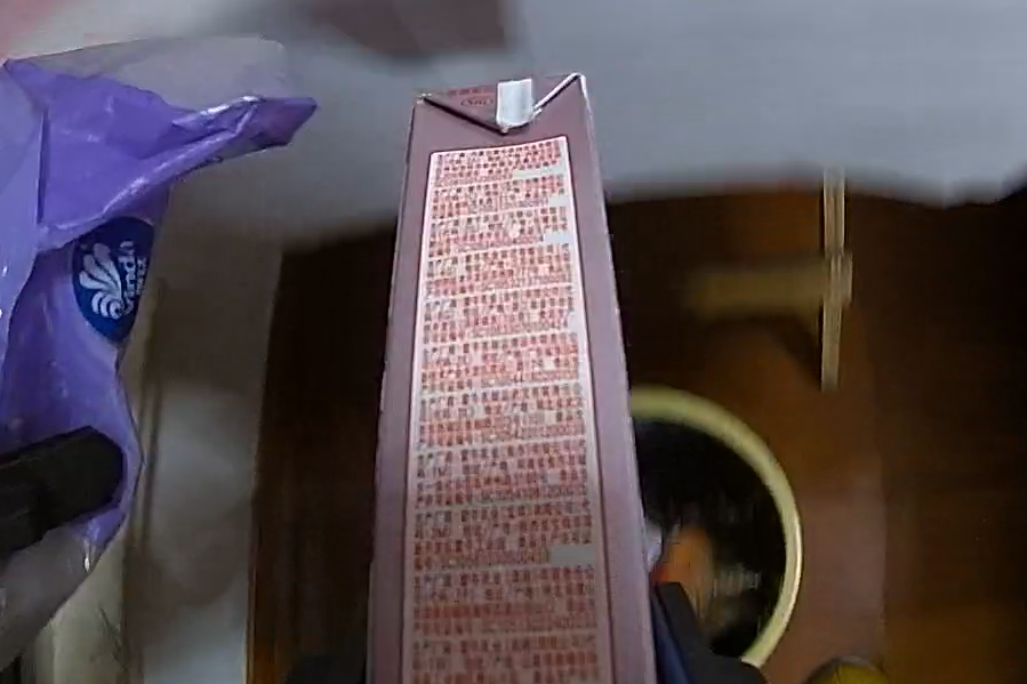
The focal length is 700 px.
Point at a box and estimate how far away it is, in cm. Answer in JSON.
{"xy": [512, 654], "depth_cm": 8.4}
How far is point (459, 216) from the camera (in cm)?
11.9
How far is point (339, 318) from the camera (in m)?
0.921
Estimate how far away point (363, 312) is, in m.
0.915
